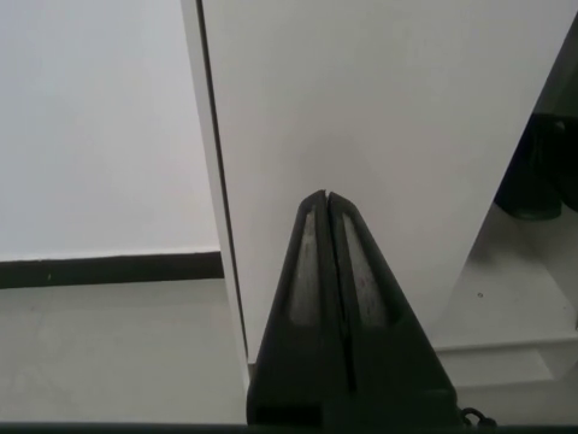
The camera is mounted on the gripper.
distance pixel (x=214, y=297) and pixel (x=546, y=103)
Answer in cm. approx 72.1cm
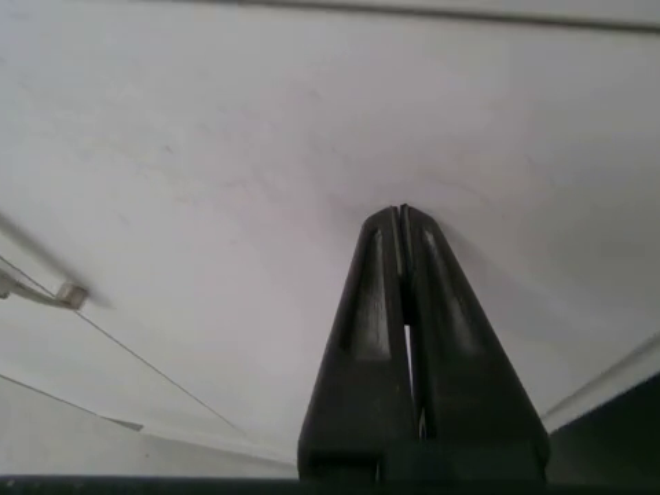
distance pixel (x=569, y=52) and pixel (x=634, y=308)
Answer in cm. approx 9.8cm
